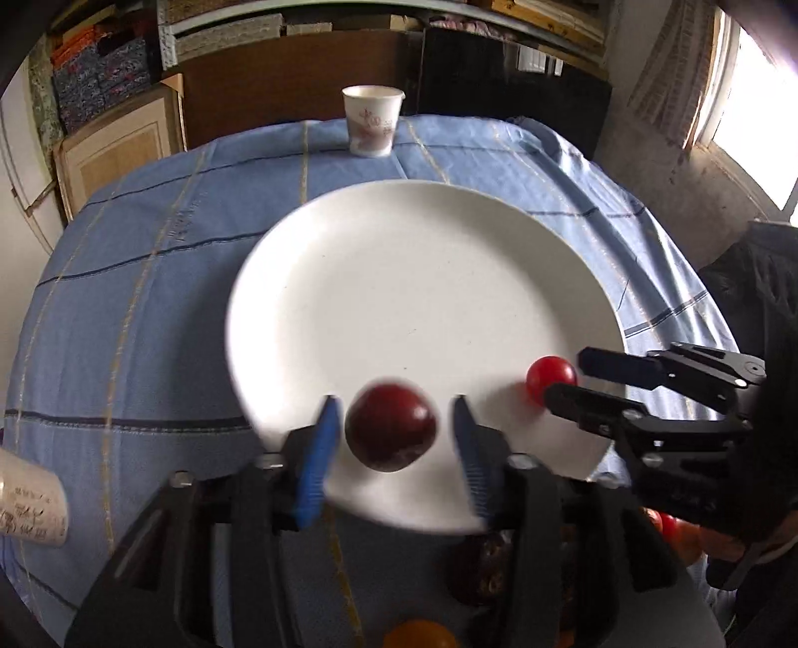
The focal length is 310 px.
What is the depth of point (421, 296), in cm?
21.4
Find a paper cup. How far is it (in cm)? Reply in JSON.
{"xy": [372, 106], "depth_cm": 27.8}
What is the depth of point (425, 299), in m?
0.213
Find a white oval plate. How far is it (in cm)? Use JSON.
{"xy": [436, 286], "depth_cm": 22.0}
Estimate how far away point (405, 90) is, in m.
0.896
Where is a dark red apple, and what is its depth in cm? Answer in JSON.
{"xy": [392, 426], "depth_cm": 11.4}
